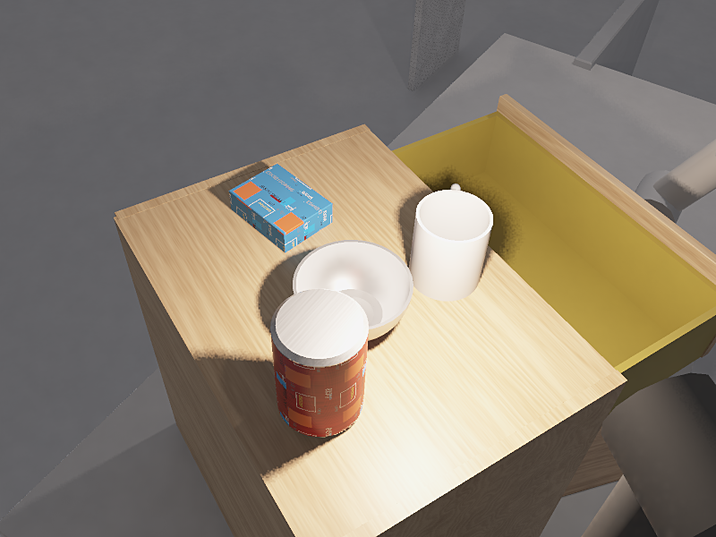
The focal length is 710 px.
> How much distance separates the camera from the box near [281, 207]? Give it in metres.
0.73 m
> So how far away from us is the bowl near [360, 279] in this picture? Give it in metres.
0.69 m
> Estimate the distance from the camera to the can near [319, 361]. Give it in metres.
0.51 m
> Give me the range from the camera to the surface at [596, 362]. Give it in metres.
0.65 m
